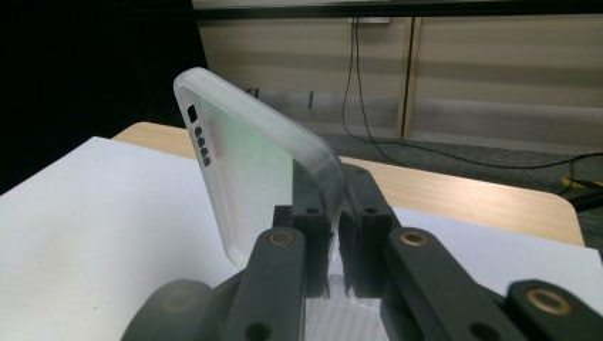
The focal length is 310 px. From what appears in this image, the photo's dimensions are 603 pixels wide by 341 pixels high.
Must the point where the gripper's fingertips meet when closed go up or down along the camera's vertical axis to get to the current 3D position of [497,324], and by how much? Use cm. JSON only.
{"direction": "down", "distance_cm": 1.7}

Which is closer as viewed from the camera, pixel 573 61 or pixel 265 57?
pixel 573 61

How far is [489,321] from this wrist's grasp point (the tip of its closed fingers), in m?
0.070

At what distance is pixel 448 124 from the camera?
1665mm

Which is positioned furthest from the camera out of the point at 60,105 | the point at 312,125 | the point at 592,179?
the point at 312,125

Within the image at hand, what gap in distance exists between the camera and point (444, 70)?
1.305 meters

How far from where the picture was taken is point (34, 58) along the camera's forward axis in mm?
872

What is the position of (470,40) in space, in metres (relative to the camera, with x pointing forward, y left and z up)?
(1.200, -0.661, 0.507)

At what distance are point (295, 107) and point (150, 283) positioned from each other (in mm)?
1783

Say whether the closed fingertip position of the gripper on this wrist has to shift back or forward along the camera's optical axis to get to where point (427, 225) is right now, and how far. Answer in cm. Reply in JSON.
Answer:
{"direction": "forward", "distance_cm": 24.0}

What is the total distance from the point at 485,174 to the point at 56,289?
1.531 metres

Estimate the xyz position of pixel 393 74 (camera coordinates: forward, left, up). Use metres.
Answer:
(1.389, -0.415, 0.430)

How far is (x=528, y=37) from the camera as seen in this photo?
1126 mm

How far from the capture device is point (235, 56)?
1.612 meters

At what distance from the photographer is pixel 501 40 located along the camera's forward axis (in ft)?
3.816

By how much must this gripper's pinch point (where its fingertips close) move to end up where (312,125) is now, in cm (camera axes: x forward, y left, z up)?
(174.5, -5.8, 27.2)

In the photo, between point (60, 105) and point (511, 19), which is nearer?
point (60, 105)

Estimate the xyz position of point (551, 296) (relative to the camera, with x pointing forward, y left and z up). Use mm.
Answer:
(54, -44, -22)

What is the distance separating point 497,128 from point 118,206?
173.0cm

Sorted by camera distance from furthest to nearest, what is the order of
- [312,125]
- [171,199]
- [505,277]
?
[312,125] > [171,199] > [505,277]

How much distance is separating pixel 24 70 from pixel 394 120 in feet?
5.122

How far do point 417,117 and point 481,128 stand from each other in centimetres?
32.7

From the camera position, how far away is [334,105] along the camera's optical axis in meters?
1.984

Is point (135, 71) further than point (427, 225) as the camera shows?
Yes

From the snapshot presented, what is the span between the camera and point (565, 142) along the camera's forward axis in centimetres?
147.1

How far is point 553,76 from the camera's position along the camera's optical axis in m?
1.178

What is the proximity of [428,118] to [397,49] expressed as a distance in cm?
56.1
